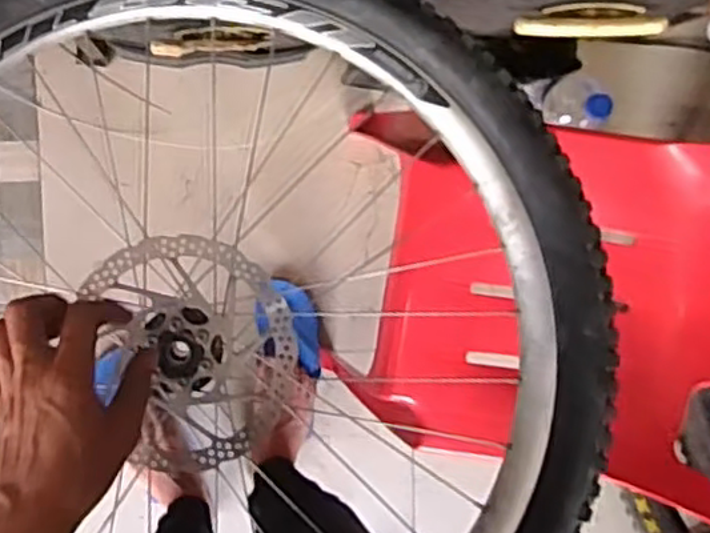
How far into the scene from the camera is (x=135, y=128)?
48.83 inches

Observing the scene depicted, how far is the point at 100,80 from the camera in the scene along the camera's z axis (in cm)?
122.1

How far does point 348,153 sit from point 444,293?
452mm

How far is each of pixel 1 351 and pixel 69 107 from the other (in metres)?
0.842

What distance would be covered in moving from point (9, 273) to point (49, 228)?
104mm

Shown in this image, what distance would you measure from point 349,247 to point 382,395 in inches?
17.26

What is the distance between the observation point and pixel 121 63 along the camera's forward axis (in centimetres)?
122.3

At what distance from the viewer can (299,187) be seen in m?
1.348

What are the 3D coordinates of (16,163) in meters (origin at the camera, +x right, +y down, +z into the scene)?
(-0.545, -0.166, 1.226)

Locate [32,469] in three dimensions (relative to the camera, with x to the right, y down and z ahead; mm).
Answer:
(-188, 118, 451)

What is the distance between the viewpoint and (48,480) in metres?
0.452

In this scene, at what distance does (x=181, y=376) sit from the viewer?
61.0cm

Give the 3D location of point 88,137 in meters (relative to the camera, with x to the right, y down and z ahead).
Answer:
(-0.428, -0.206, 1.240)

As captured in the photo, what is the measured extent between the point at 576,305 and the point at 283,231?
2.414 ft

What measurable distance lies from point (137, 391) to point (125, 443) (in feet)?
0.111

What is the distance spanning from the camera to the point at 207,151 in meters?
1.285

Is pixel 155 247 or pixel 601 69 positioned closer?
pixel 155 247

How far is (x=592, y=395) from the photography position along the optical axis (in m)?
0.679

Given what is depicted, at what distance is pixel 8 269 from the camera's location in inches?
49.36
